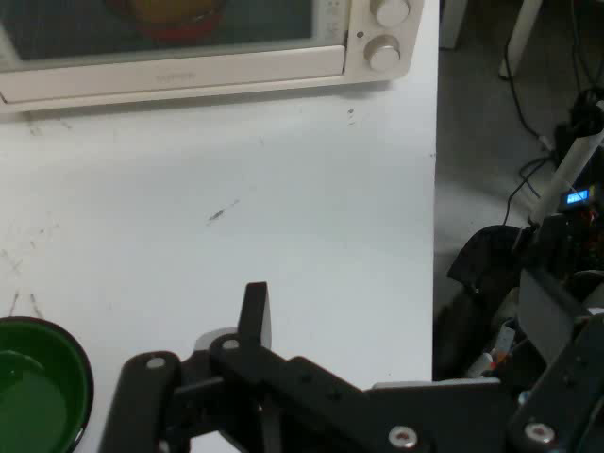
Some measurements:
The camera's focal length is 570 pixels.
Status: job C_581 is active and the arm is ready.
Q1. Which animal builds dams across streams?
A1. The beaver.

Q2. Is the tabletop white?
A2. Yes, it's white.

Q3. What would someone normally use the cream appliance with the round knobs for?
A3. Heating or baking food.

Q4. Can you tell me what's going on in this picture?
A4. A black gripper hovers over a scuffed white table with a cream-coloured oven at the back and a green bowl at the left, while cables and clutter lie on the floor beyond the table.

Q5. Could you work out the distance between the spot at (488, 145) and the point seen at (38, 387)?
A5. Estimated: 127.1 centimeters.

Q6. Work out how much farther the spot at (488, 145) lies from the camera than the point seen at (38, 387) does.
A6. The spot at (488, 145) sits 97.6 centimeters further back.

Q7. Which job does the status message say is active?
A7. The active job is C_581.

